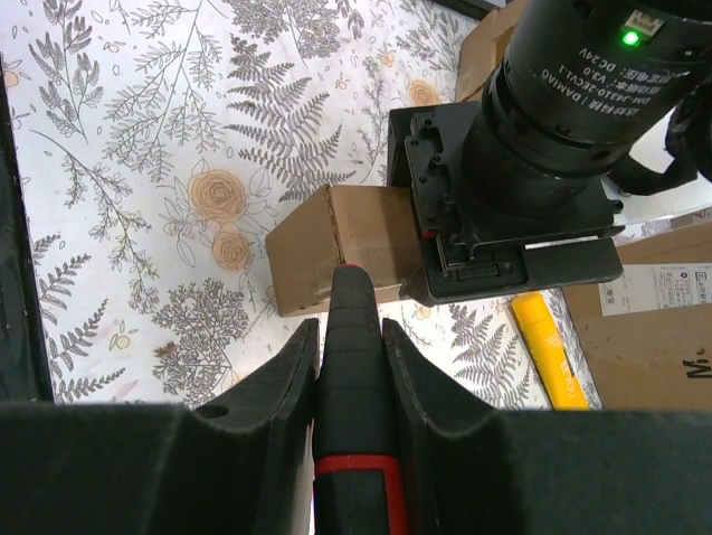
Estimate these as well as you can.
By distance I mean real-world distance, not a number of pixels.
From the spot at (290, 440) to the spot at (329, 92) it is 361 millimeters.
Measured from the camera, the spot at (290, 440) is 67 millimeters away.
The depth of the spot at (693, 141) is 135 millimeters.
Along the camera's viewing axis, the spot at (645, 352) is 413 millimeters out.
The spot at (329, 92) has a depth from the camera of 381 millimeters.
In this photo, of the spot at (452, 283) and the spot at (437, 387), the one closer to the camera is the spot at (437, 387).
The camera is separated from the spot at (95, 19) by 299 millimeters.
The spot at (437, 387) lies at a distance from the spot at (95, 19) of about 346 millimeters.
